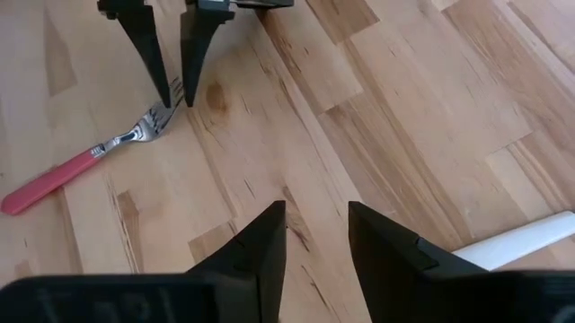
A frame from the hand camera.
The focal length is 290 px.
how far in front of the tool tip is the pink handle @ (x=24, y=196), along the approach 0.127 meters more.
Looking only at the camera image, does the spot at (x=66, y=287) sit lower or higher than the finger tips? In the camera image, the spot at (x=66, y=287) appears lower than the finger tips.
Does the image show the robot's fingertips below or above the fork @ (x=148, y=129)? The robot's fingertips appear below the fork @ (x=148, y=129) in the image.
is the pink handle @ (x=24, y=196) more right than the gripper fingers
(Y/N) N
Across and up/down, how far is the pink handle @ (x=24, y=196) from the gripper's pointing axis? The gripper should go 0.243 meters to the left and 0.061 meters down.
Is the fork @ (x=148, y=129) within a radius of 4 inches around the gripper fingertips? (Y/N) N
